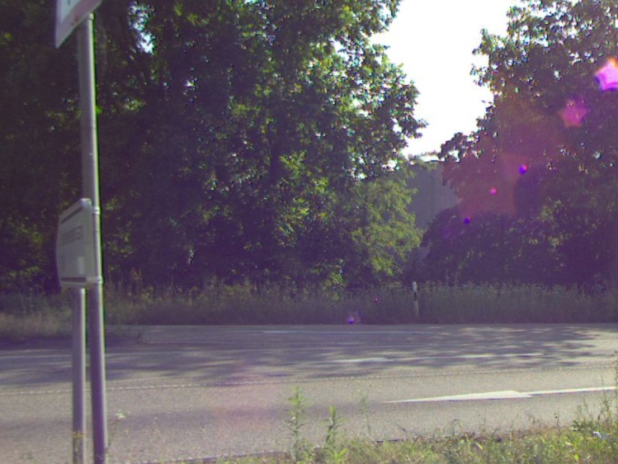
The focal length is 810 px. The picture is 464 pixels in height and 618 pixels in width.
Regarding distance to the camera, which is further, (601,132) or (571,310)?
(601,132)

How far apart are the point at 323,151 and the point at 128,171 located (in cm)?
617

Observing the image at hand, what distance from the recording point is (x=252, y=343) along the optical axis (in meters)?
13.7

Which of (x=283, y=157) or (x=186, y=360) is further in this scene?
(x=283, y=157)

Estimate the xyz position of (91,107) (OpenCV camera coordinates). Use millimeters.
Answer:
(-6821, -3789, 27132)

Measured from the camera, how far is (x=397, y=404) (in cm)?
815

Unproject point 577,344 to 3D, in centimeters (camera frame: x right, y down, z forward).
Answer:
(479, 193, 1399)

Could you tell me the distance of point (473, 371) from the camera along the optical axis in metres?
10.6

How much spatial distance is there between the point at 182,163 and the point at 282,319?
26.0 ft

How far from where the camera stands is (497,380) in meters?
9.93

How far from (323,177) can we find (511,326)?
34.7 ft

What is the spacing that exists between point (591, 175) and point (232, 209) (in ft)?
45.8

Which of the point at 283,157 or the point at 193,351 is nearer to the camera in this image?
the point at 193,351

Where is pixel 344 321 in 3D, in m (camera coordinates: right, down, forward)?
(0.84, 1.97, 18.52)

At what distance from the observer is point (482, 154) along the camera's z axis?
32.3m

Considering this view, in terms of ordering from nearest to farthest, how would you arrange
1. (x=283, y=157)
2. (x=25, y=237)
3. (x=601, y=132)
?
(x=601, y=132), (x=283, y=157), (x=25, y=237)

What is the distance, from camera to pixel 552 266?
1263 inches

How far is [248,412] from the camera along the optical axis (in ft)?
25.6

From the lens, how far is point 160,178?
82.2ft

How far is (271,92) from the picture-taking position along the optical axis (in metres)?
25.0

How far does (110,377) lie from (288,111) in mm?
17621

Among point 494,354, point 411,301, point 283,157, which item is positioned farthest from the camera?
point 283,157

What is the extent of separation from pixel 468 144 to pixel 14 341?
24.1m
